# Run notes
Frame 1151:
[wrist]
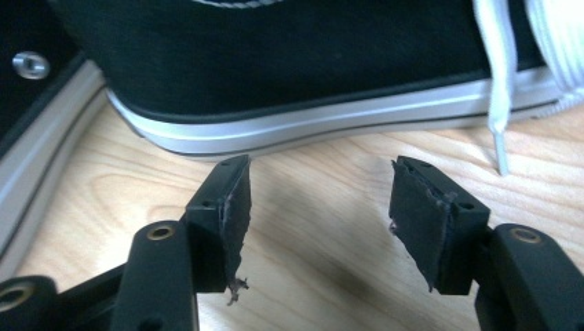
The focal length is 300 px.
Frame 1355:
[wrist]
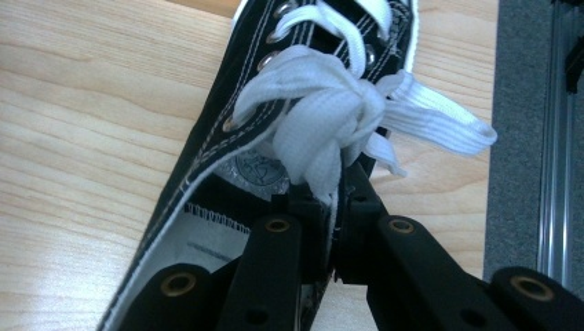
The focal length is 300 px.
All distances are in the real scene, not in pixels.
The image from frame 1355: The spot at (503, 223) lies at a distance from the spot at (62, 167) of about 44.4in.
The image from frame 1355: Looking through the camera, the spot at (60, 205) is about 5.4in away.
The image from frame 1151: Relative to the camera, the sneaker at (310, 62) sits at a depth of 3.6in.
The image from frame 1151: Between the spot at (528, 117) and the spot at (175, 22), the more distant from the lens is the spot at (528, 117).
